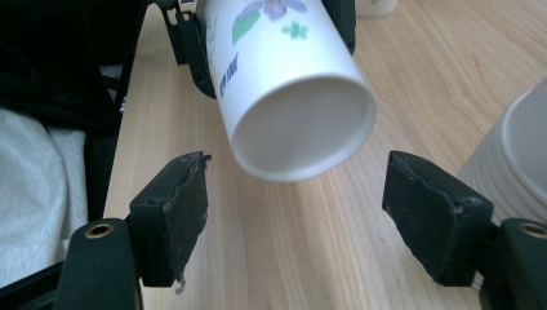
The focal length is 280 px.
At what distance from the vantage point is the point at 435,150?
0.212 m

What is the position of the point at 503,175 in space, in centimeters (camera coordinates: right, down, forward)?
(8.6, 0.8, 10.4)

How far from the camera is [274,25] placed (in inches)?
3.76

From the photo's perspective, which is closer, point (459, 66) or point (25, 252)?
point (25, 252)

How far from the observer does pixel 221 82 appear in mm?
103

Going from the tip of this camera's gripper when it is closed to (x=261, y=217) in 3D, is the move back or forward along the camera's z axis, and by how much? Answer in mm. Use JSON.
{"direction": "forward", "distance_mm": 94}

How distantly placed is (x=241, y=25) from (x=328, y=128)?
4.9 cm

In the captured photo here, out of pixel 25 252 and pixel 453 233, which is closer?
pixel 453 233

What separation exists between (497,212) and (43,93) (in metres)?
0.401

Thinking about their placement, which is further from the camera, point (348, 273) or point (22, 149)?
point (22, 149)

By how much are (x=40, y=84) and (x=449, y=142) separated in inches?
16.00

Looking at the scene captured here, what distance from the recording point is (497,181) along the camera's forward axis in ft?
0.354

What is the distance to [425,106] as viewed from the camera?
236mm

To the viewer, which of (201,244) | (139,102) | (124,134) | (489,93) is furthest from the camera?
(139,102)

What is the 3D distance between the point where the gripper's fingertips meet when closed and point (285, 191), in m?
0.105

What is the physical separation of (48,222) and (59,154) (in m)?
0.085

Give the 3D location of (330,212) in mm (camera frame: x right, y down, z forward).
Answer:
(41, 41, 200)

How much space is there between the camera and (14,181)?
0.248 meters

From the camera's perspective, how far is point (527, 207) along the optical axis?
0.098m

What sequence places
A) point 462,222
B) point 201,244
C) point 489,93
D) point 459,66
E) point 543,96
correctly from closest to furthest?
point 462,222 → point 543,96 → point 201,244 → point 489,93 → point 459,66

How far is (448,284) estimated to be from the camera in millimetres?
71

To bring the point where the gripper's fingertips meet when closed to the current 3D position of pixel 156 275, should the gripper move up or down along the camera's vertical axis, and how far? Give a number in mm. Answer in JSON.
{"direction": "down", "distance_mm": 24}

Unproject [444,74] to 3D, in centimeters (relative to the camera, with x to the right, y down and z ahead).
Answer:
(15.5, -7.3, 25.2)

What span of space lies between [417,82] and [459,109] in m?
0.044

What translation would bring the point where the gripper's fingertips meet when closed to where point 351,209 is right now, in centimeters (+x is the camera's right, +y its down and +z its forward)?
(4.7, 3.2, 8.5)

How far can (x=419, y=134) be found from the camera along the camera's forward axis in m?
0.222

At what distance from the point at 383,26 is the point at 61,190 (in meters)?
0.361
